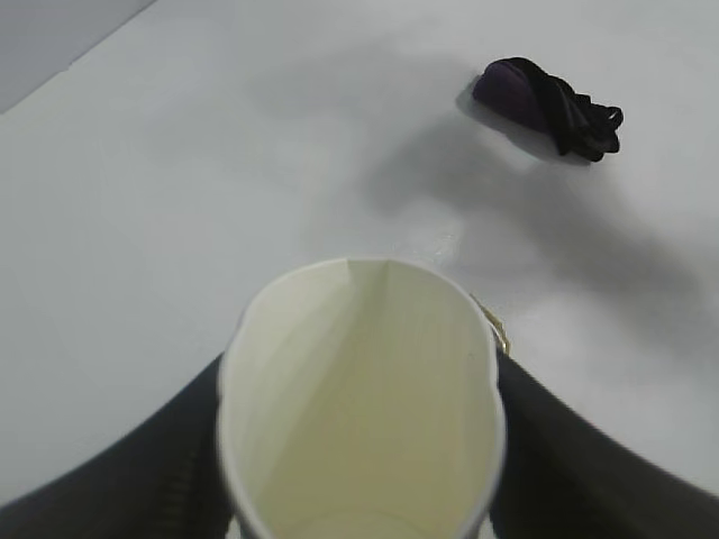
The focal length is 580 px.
Which is nearer to the camera, would you say: point (285, 240) or point (679, 231)? -> Point (285, 240)
Which of point (108, 356) and point (389, 60) is the camera farther from? -> Point (389, 60)
Point (308, 171) is how far from point (679, 231)? -> 278 millimetres
how far is it point (285, 240) to point (551, 102) -> 206 millimetres
How far are point (480, 255) and point (108, 356) from each other? -> 230 millimetres
Give the depth of point (308, 171) relative to the camera. -> 367 millimetres
Find the distance between point (480, 255) and the camera. -> 383 millimetres
